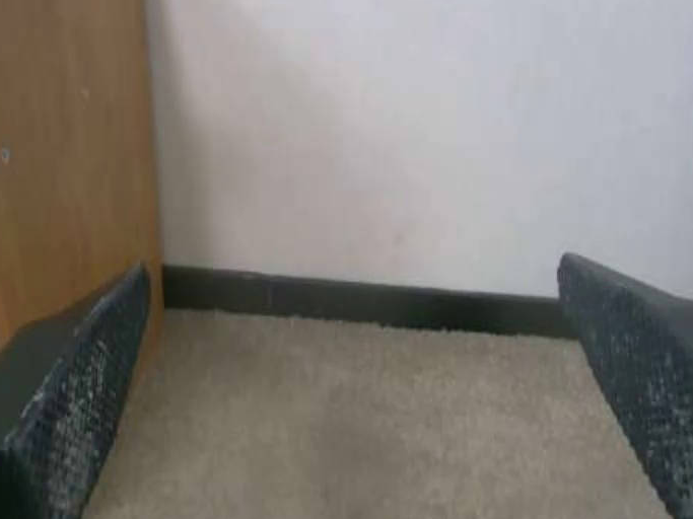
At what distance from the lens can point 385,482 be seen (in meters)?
0.549

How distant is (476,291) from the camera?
74.6cm

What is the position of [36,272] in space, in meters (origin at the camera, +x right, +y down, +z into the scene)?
(-0.252, 0.008, 0.380)

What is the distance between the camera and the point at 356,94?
24.81 inches

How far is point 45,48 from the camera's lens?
37.6 centimetres

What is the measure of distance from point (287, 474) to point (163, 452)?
0.463 ft

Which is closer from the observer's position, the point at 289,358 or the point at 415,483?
the point at 415,483

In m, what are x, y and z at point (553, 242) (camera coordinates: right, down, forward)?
(0.293, -0.018, 0.721)

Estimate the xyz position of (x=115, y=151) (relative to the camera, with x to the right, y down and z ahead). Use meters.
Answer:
(-0.251, -0.088, 0.516)

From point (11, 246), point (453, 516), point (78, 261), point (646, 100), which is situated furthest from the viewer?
point (646, 100)

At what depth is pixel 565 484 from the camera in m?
0.581

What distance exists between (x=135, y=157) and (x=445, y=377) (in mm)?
455

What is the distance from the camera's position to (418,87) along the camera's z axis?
0.631m

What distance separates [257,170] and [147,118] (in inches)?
5.82

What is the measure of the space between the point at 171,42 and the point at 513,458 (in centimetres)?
56.1

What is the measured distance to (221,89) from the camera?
24.36 inches

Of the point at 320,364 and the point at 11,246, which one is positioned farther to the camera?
the point at 320,364

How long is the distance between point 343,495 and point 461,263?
1.049 ft

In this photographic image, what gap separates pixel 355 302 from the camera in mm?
734

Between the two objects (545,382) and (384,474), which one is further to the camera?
(545,382)

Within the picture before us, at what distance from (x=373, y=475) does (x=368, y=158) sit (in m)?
0.304

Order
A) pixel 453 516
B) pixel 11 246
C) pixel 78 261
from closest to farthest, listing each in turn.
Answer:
1. pixel 11 246
2. pixel 78 261
3. pixel 453 516

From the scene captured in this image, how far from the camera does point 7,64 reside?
13.13 inches
